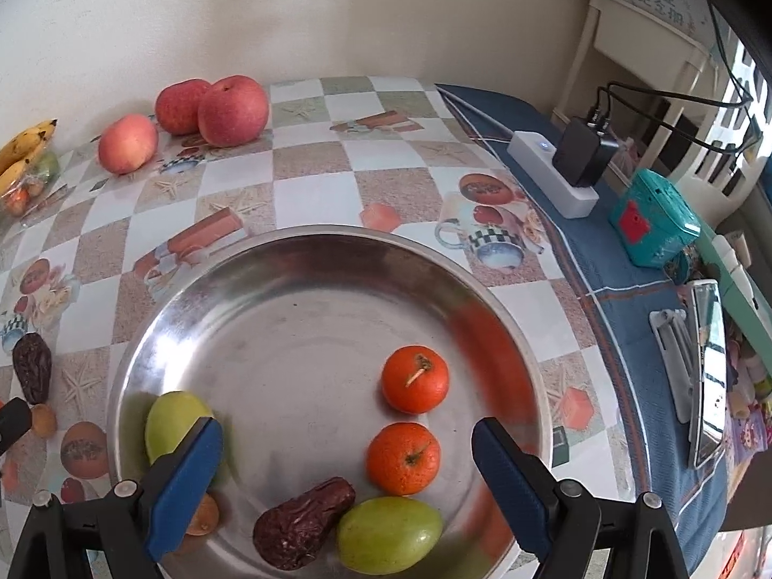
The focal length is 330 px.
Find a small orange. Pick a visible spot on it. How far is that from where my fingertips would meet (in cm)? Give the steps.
Where the fingertips would meet: pixel (348, 420), depth ≈ 12.9 cm
Small orange: pixel (416, 378), depth ≈ 15.4 cm
Ahead = object depth − fingertip depth = 15.4 − 12.9 = 2.5 cm
Right of the fingertips ≈ 3.3 cm
Down from the fingertips ≈ -1.3 cm
Total distance = √(ahead² + right² + down²) = √(2.5² + 3.3² + (-1.3)²) = 4.3 cm
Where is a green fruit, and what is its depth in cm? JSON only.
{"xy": [387, 533], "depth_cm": 12.0}
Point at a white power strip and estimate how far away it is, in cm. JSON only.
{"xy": [532, 149], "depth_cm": 26.6}
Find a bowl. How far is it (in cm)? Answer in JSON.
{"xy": [282, 335], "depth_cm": 19.6}
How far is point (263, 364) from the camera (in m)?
0.188
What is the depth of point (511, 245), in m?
0.228
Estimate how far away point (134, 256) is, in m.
0.220
